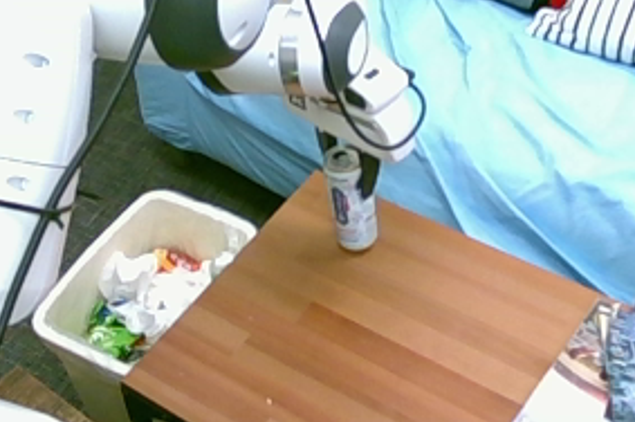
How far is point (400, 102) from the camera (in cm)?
102.0
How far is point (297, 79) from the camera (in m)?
0.909
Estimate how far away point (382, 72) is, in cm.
101.1
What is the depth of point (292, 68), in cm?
90.1
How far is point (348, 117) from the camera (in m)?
1.065
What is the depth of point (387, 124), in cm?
101.1
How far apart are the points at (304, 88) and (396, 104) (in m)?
0.145
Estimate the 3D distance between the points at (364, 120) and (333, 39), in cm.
17.7
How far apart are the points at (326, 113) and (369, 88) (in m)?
0.110
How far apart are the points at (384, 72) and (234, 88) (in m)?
0.182
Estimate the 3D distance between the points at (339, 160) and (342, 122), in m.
0.105
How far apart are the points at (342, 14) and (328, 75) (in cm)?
6.3
